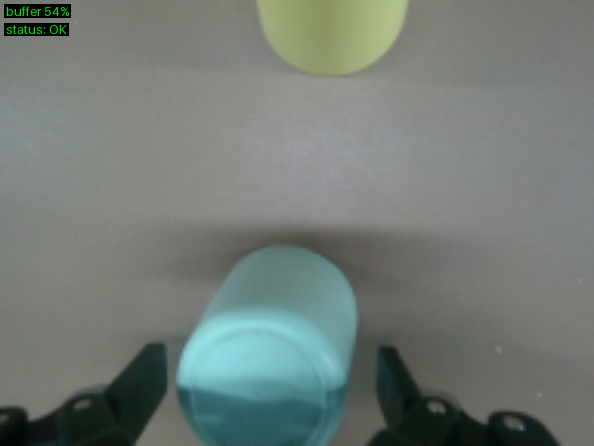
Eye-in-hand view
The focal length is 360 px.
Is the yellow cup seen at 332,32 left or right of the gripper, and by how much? right: 1.0 inches
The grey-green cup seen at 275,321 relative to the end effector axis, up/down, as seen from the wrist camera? up: 1.4 inches
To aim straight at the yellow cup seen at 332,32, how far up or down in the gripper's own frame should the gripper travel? up: 5.5 inches
